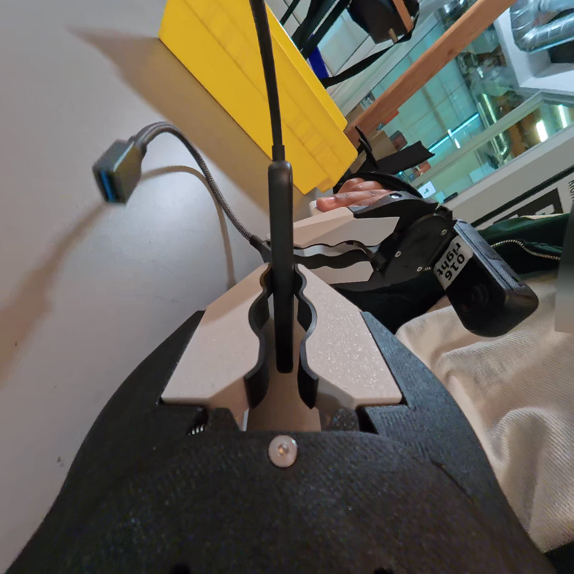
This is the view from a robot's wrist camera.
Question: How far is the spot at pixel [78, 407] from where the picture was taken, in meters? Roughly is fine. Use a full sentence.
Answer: From where the picture was taken, the spot at pixel [78, 407] is about 0.10 meters away.

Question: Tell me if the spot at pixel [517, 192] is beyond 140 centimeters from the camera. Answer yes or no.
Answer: Yes.

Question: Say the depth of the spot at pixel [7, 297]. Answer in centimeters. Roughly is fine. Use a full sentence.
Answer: From the lens, the spot at pixel [7, 297] is about 10 centimeters away.

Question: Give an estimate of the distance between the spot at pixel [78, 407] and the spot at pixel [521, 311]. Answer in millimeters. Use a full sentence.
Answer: Measured in 3D, the distance from the spot at pixel [78, 407] to the spot at pixel [521, 311] is 240 millimeters.

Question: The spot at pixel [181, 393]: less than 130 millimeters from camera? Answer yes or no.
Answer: Yes.

